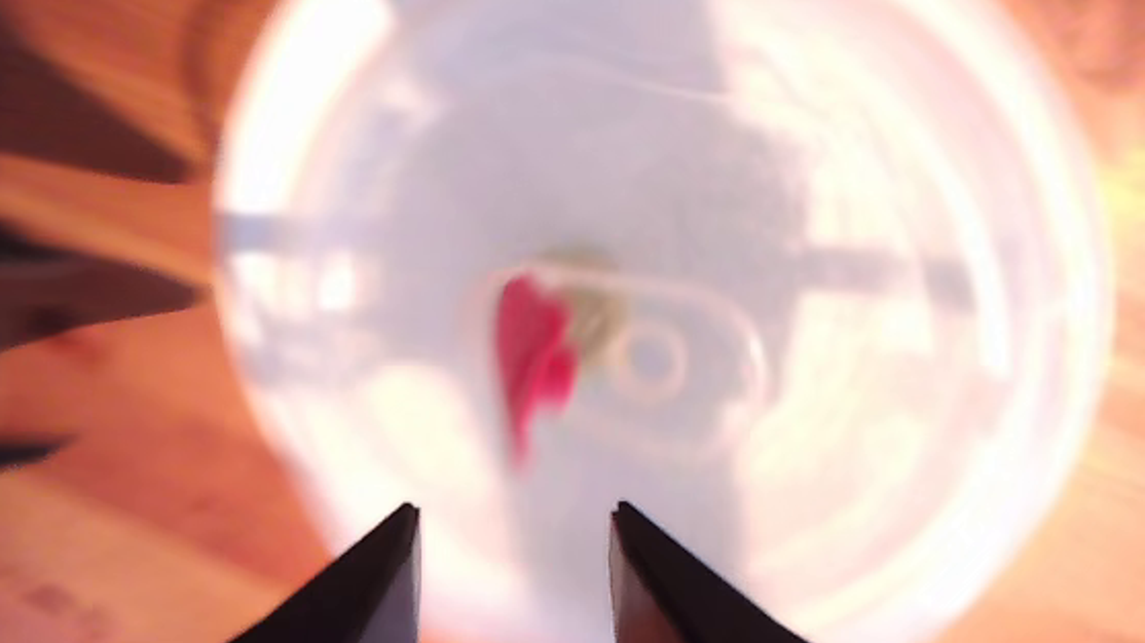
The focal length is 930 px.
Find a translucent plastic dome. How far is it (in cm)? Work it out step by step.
Pixel: (654, 251)
Opposite edges: (228, 338), (1092, 192)
Size in pixels = sqrt((1092 - 228)^2 + (338 - 192)^2) = 876 px
True size: about 20.9 cm
Distance = focal length * true size / size in pixels = 930 * 20.9 / 876 = 22.2 cm
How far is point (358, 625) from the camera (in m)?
0.094
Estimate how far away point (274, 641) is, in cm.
9.1
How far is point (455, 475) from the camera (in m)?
0.252
